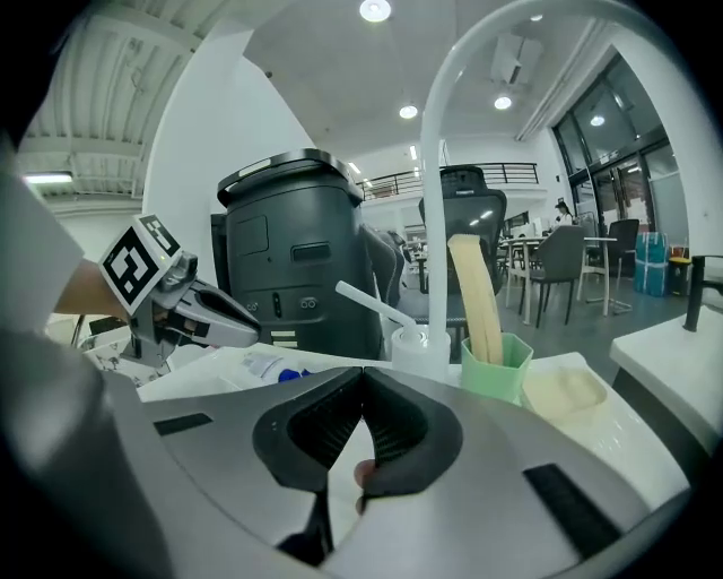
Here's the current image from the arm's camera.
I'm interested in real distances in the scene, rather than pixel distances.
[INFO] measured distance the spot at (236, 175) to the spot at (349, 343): 69 cm
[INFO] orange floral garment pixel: not in the image
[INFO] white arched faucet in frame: yes
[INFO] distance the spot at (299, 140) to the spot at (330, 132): 338 cm
